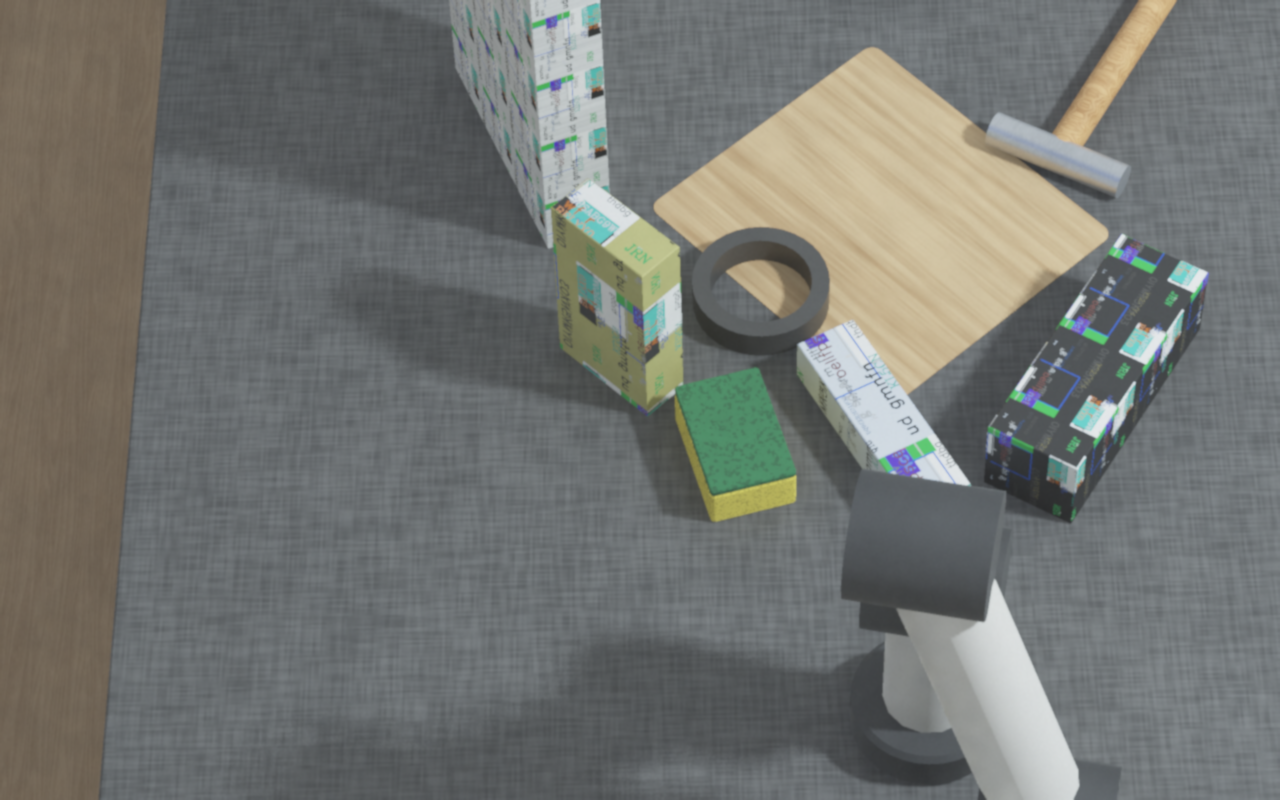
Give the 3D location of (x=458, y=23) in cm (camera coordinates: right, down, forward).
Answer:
(-13.9, -28.8, 300.0)

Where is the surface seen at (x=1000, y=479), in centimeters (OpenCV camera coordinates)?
(25.9, 5.7, 281.2)

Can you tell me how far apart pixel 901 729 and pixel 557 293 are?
1.399ft

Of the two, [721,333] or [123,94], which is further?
[123,94]

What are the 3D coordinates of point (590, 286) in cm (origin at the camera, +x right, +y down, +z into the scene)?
(-3.5, -8.1, 280.3)

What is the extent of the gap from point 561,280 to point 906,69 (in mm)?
387

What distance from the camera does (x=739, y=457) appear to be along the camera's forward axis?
9.179 ft

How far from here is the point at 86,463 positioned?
3.808 metres

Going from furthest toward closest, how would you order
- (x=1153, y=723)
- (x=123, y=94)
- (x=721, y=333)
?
(x=123, y=94)
(x=721, y=333)
(x=1153, y=723)

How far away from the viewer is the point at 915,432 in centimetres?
280.7

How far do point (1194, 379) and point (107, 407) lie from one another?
134.5cm

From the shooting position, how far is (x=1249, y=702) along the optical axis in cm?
271.4

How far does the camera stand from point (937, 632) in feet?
7.886

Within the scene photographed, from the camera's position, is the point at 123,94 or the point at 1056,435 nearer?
the point at 1056,435

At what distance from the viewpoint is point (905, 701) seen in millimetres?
2643

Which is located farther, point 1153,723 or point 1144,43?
point 1144,43

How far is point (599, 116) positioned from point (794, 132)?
0.218 m

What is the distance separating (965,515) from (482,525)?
555 mm

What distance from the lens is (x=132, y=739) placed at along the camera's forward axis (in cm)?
271.9

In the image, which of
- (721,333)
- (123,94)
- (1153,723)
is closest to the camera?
(1153,723)

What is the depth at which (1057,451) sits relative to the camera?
2.757 meters

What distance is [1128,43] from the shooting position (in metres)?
3.033

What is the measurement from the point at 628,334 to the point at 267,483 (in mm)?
286
